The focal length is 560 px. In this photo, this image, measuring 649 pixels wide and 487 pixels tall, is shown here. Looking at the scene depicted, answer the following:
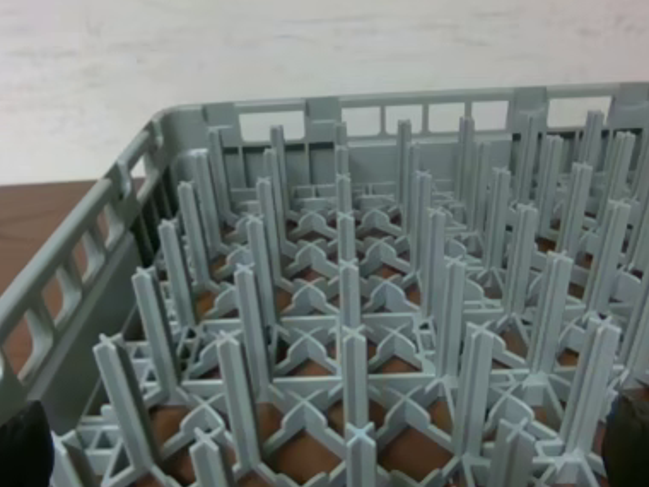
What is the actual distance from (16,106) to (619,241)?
58.0 centimetres

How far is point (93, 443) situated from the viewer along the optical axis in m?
0.29

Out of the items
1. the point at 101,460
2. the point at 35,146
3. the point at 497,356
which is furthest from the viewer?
the point at 35,146

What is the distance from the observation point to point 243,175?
512 mm

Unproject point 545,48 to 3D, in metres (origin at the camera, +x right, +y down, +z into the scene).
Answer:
(0.227, -0.199, 0.565)

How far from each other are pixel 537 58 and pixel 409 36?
0.447 feet

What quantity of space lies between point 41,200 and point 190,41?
0.23 meters

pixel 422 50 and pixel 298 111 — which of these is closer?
pixel 298 111

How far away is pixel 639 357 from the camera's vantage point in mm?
304

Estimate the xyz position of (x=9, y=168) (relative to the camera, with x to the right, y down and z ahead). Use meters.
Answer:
(-0.352, -0.084, 0.615)

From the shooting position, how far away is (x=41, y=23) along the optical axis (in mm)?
541

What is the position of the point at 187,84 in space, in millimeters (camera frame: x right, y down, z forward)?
(-143, -165, 573)

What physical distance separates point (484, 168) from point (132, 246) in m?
0.29

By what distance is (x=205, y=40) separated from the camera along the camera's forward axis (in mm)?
553

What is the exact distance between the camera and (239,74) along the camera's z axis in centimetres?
57.0

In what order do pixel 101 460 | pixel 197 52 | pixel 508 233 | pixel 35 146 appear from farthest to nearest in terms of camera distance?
1. pixel 35 146
2. pixel 197 52
3. pixel 508 233
4. pixel 101 460

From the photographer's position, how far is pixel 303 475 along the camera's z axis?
0.901 ft

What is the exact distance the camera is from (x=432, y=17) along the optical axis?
0.55 m

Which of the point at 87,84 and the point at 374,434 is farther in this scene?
the point at 87,84

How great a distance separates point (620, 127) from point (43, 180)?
0.60m

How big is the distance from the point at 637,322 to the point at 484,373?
0.12 metres

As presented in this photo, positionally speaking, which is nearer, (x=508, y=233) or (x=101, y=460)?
(x=101, y=460)

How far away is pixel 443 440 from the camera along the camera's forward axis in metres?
0.28
